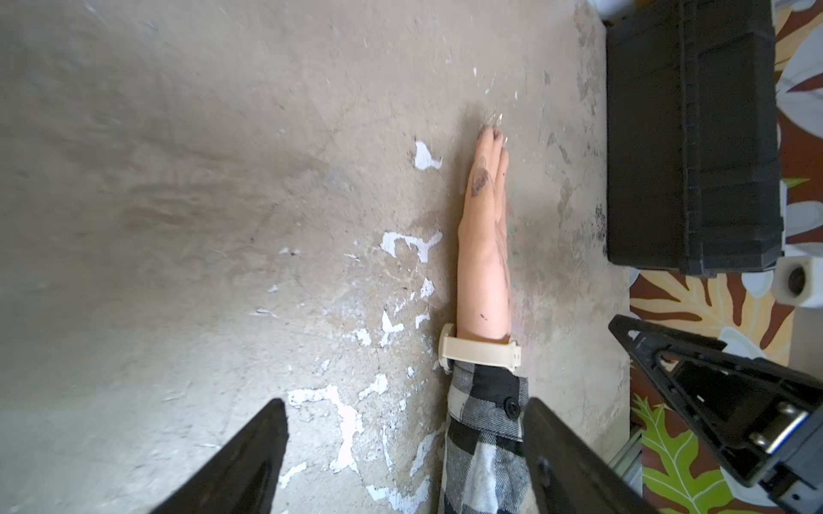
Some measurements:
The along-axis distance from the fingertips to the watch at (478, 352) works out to 90 mm.
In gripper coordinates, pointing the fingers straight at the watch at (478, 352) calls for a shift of 50 mm to the right and 63 mm down.
